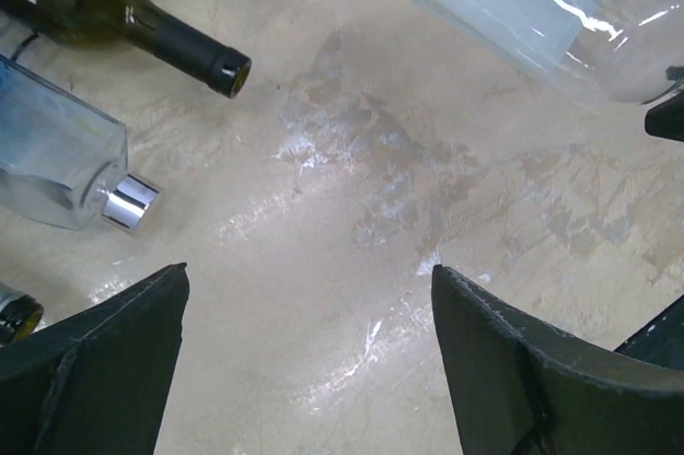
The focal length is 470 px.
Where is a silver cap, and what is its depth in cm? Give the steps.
Position in the image: (135, 193)
Edge pixels: (114, 224), (143, 179)
Apparent size = sqrt((143 - 114)^2 + (224 - 179)^2) = 54 px
Physical size: about 3.0 cm
Depth = focal length * physical size / apparent size = 470 * 3.0 / 54 = 26.1 cm
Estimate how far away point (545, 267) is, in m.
0.386
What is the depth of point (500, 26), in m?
0.220
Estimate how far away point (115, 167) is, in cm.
27.0
